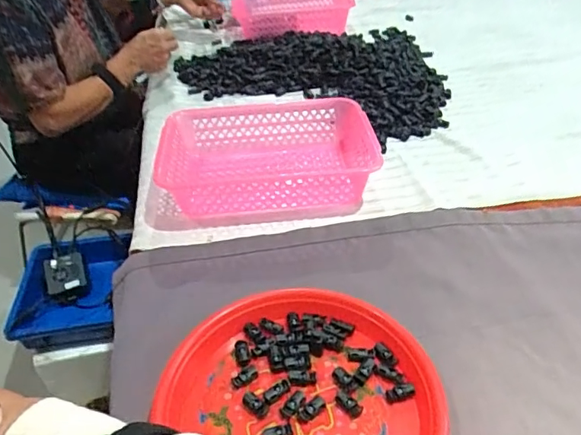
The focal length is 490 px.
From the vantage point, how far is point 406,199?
2.339 ft

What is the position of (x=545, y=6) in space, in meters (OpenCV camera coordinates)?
(0.683, -0.565, 1.308)

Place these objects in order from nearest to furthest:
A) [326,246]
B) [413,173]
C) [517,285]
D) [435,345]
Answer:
1. [435,345]
2. [517,285]
3. [326,246]
4. [413,173]

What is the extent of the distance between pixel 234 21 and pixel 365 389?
1123 mm

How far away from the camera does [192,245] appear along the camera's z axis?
2.140ft

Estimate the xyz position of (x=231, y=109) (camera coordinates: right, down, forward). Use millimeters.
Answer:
(-97, -176, 799)

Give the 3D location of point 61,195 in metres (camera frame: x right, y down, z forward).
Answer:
(-0.517, -0.051, 1.104)

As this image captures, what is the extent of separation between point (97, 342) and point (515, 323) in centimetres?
72.6

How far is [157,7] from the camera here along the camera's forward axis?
1275mm

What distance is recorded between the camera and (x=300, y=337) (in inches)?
20.34

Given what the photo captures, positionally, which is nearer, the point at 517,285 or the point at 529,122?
the point at 517,285

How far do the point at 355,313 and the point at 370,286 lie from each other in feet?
0.202

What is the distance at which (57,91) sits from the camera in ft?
2.963

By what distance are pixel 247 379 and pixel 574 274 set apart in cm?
39.9

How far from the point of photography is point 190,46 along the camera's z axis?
131.1cm

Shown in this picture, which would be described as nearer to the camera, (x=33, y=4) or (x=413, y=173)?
(x=413, y=173)

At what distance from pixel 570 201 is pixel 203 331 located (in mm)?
543

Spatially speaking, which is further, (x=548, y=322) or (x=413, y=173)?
(x=413, y=173)

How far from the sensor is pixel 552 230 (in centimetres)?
64.6

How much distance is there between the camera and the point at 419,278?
58.3cm

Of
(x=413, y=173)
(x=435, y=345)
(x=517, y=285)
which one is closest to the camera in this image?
(x=435, y=345)

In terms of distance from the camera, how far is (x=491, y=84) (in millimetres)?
1016

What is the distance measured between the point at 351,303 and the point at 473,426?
0.162 metres
